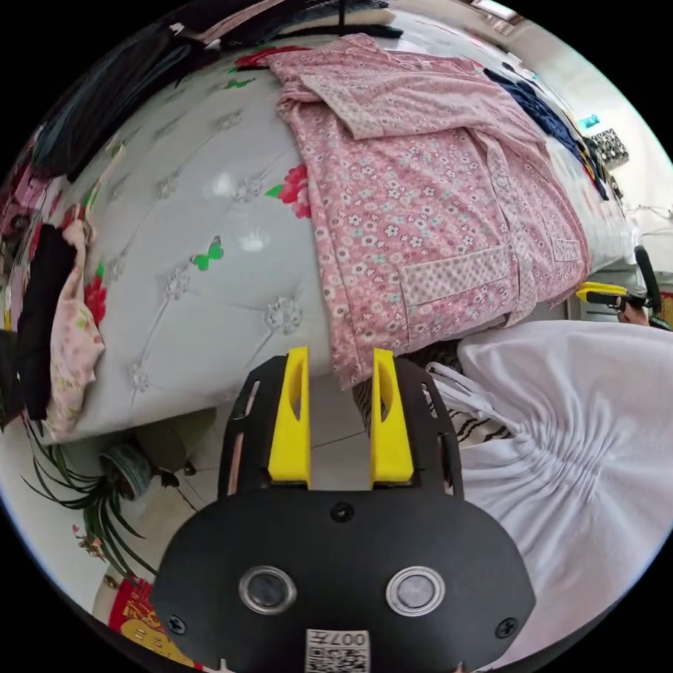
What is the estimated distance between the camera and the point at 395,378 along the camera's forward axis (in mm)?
94

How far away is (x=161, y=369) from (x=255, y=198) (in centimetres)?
21.3

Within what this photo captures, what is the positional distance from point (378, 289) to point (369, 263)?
27mm

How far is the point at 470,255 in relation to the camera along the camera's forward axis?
0.204 m

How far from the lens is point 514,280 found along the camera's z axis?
0.735 ft

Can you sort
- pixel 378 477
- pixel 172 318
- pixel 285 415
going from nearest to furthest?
pixel 378 477 → pixel 285 415 → pixel 172 318

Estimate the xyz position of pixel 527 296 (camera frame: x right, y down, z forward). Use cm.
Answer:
(29.4, -6.8, 23.7)

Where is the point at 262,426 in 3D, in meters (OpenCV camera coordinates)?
(-0.029, 0.034, 0.074)

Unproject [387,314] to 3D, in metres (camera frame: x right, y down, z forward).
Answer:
(0.051, -0.023, 0.203)

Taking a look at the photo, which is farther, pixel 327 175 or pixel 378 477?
pixel 327 175

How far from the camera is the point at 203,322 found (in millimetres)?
189

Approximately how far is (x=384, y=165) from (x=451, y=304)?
185 millimetres

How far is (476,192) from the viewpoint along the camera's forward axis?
0.205 meters

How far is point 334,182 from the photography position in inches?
7.66

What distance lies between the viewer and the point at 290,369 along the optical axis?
10.0 centimetres

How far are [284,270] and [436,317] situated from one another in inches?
6.54

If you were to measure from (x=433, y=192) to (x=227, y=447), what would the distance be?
11.81 inches

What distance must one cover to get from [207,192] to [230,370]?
0.212 metres

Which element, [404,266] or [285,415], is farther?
[404,266]

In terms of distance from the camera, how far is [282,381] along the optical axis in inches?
3.69

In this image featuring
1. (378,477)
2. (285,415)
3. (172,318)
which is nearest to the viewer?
(378,477)

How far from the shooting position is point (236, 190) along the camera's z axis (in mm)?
193
